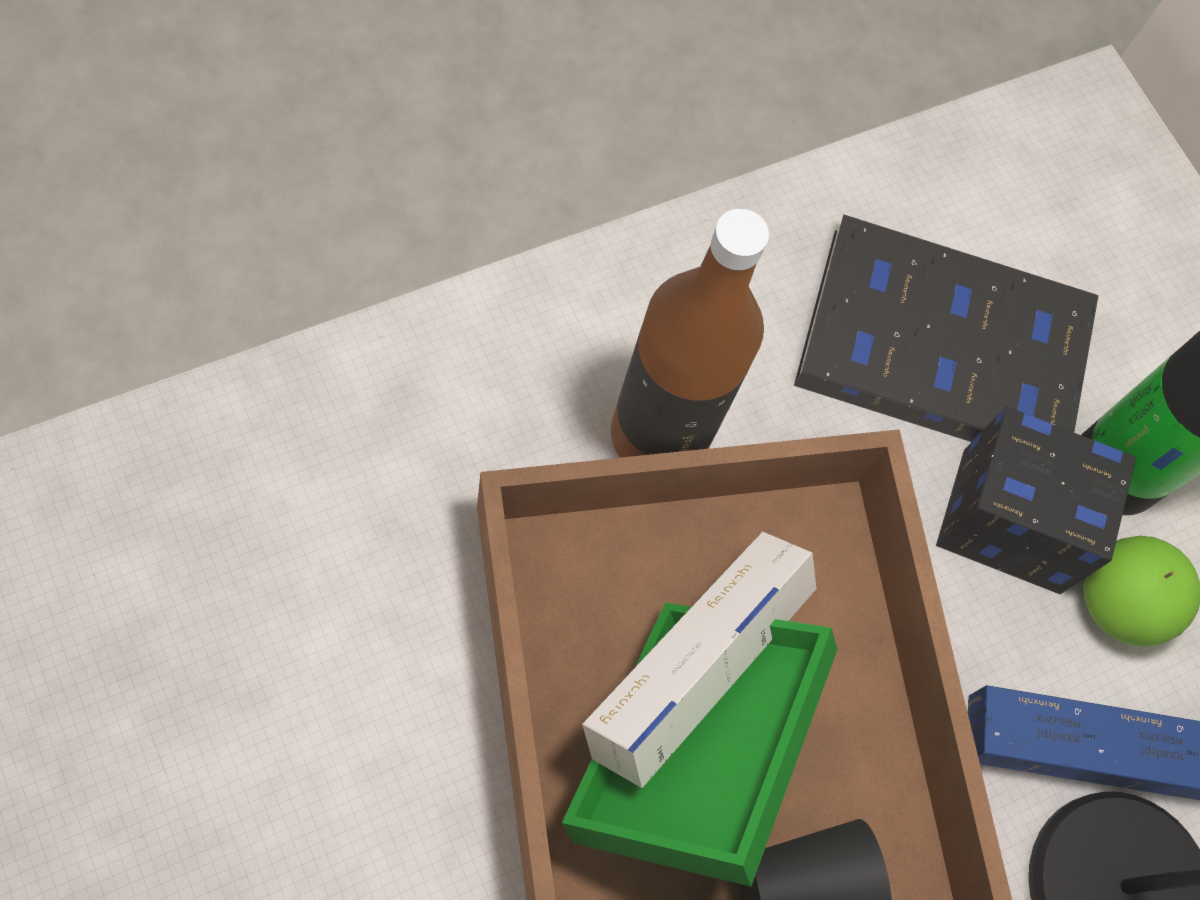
What's the z-distance of the box at pixel <1037, 501> from the camera, in centimeters? Digits only.
100.0
Relative to the camera, is the surface at <169, 206> farther off than the book at pixel <943, 334>? Reply YES or NO.
YES
Compute the depth of the bottle at pixel <694, 347> in camera coordinates. I need it in centimeters. Digits only.
88.1
What's the depth of the tray at pixel <715, 766> in this frame, in centimeters? Digits only.
92.6
What's the range from the camera to the surface at <1017, 344>, in centimeters? Digits only.
111.6
